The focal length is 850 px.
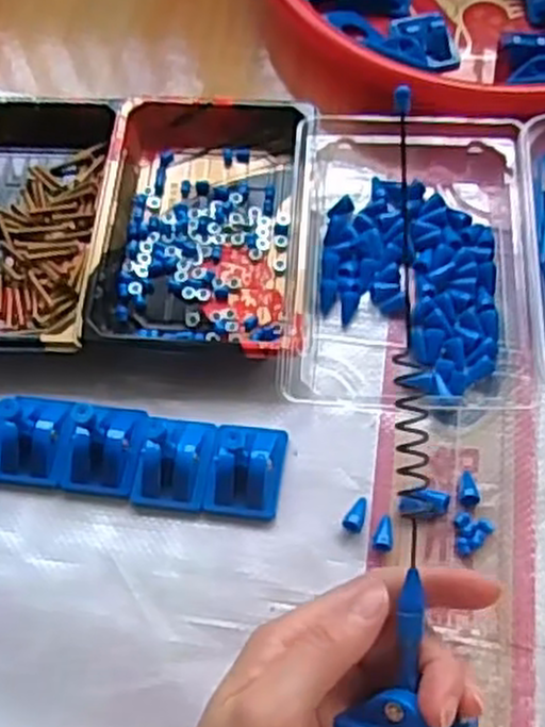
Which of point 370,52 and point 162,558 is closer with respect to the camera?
point 162,558

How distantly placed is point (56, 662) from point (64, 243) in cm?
22.2

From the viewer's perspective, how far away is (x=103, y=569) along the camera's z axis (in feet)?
1.248

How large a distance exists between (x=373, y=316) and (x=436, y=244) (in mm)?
53

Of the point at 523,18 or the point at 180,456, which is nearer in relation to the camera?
the point at 180,456

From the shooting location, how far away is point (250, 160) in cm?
49.3

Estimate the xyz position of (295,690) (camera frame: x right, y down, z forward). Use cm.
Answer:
(0.7, 10.4, 26.5)

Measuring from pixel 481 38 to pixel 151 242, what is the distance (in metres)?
0.247

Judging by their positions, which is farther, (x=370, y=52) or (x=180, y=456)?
(x=370, y=52)

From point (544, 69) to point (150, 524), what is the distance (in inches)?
12.81

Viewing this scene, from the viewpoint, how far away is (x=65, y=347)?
42.0 cm

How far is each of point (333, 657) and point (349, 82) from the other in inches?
14.03

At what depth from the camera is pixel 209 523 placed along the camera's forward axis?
389 mm

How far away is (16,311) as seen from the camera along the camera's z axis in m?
0.452

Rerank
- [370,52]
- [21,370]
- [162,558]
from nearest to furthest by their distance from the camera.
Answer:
[162,558]
[21,370]
[370,52]

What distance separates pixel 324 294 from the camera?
44.4cm

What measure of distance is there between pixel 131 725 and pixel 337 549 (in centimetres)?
11.5

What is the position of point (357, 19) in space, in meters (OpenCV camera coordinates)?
(0.053, -0.213, 0.536)

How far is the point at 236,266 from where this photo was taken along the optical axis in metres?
0.456

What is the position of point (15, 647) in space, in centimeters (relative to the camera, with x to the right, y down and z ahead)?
(-11.2, 12.4, 36.9)

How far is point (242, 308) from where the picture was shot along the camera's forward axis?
443 mm

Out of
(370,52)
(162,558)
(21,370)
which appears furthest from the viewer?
(370,52)

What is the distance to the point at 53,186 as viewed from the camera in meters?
0.490
